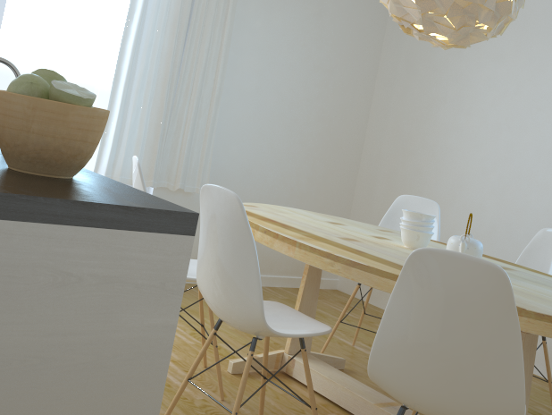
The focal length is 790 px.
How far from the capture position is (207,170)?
5276 millimetres

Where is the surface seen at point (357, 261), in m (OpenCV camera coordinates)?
(0.28, 0.18, 2.75)

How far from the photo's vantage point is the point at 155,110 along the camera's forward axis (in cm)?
494

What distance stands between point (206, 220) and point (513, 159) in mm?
2861

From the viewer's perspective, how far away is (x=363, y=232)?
12.1ft

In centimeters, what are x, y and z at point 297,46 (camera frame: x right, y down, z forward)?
(15, -115, 559)

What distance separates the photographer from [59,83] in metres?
1.49

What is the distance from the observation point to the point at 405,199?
453 cm

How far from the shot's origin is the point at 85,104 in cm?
147

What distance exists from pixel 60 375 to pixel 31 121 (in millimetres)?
450

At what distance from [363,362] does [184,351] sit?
979 millimetres

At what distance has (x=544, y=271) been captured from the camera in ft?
12.8

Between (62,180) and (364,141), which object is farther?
(364,141)

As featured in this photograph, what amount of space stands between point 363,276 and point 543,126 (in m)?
2.58

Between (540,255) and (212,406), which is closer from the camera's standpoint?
(212,406)

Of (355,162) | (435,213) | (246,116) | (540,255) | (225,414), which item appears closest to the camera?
(225,414)

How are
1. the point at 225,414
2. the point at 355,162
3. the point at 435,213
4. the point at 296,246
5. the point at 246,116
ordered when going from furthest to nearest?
the point at 355,162 > the point at 246,116 > the point at 435,213 > the point at 225,414 > the point at 296,246

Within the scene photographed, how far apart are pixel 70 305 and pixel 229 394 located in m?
2.24

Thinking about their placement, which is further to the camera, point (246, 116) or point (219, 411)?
point (246, 116)

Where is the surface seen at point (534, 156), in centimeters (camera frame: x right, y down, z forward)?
(161, -31, 483)

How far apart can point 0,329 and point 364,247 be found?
2089mm

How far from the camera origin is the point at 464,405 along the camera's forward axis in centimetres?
211

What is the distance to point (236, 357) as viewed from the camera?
13.1 feet
